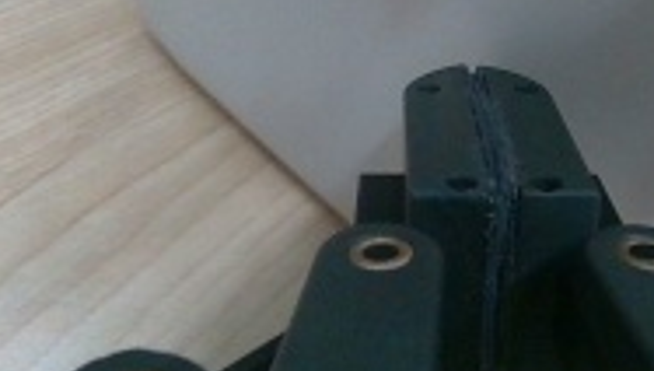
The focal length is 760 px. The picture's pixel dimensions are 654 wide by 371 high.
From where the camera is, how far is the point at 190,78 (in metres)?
0.183

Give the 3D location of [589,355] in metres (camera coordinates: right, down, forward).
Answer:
(0.026, 0.017, 0.075)

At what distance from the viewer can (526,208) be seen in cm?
7.5

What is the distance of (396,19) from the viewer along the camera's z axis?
0.107 meters

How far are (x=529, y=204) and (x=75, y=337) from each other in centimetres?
9.6

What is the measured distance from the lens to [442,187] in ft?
0.253

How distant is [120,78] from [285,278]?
0.213 ft

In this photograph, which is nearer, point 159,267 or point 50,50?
point 159,267

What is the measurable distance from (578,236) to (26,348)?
0.335 ft

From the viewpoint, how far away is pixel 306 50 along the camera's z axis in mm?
135

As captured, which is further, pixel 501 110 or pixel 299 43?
pixel 299 43

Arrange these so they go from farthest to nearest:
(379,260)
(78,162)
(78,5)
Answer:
(78,5) → (78,162) → (379,260)

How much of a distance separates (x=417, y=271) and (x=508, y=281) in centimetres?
1.4

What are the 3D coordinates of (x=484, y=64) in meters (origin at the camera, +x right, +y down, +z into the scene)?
(0.021, -0.016, 0.098)

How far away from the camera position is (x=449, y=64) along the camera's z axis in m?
0.105

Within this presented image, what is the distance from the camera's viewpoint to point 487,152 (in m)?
0.083

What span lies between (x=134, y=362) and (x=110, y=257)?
91mm

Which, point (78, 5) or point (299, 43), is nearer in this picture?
point (299, 43)

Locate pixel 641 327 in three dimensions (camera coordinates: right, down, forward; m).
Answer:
(0.026, 0.012, 0.062)

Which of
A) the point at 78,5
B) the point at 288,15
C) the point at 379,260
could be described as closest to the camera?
the point at 379,260

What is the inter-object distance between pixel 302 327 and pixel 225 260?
9.2 cm

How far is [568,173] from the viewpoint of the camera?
77 millimetres

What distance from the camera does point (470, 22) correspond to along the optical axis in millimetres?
96
